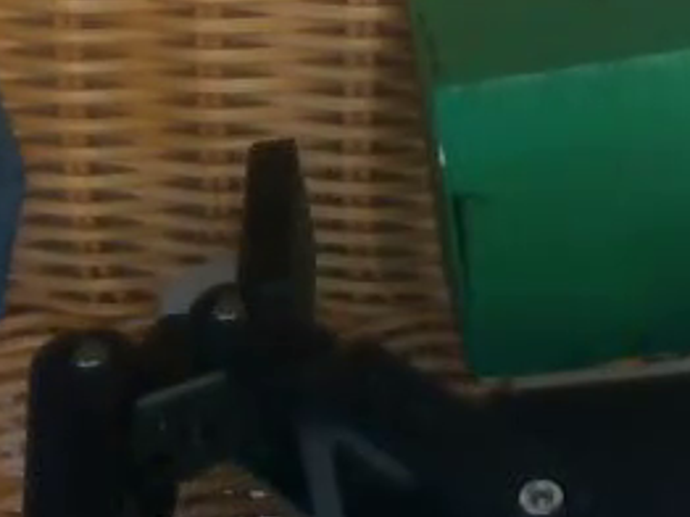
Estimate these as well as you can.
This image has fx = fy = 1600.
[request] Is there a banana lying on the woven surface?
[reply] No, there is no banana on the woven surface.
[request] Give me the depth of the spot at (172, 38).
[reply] Roughly 281 mm from the viewpoint.
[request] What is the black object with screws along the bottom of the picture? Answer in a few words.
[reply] a robot gripper
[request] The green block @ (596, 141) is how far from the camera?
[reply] About 238 mm.
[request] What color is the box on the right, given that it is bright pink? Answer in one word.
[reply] Green
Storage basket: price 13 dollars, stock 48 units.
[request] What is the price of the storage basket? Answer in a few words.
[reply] 13 dollars
